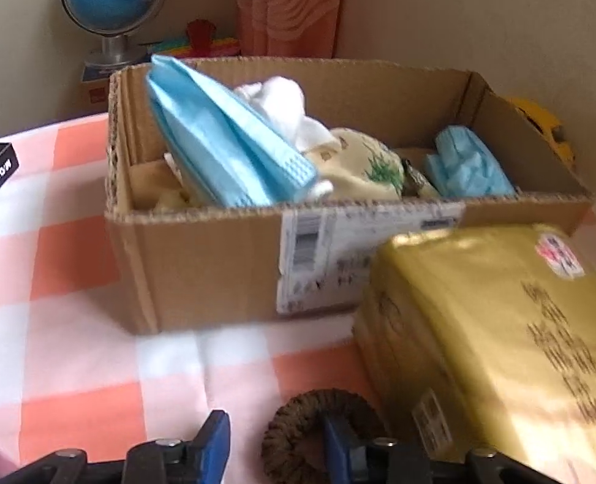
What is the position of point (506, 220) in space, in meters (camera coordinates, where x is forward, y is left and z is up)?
(0.183, -0.090, 0.012)

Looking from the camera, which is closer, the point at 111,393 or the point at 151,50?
the point at 111,393

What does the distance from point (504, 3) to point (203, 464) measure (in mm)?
492

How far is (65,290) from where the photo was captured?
0.21 meters

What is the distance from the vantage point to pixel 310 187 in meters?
0.17

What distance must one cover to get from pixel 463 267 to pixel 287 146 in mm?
79

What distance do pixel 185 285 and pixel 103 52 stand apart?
94.7 centimetres

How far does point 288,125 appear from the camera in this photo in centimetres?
22.8

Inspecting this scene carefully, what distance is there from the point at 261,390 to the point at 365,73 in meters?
0.20

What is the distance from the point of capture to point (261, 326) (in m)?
0.20

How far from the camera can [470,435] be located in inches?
4.49

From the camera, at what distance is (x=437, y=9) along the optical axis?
50.6 centimetres

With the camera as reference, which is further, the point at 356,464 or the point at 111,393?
the point at 111,393

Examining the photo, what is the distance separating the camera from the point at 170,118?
171 mm

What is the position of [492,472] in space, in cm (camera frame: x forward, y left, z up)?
(7.8, -4.1, -4.5)

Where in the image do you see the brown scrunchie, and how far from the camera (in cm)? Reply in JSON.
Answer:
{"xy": [314, 448], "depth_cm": 14.7}

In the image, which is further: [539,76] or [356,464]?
[539,76]

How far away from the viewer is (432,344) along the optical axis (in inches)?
5.27
